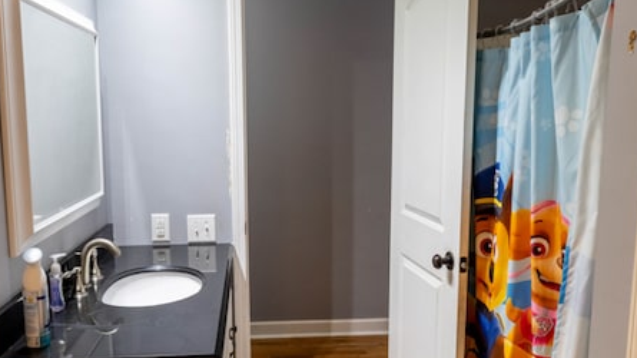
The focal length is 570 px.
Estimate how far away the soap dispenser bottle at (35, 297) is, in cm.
147.1
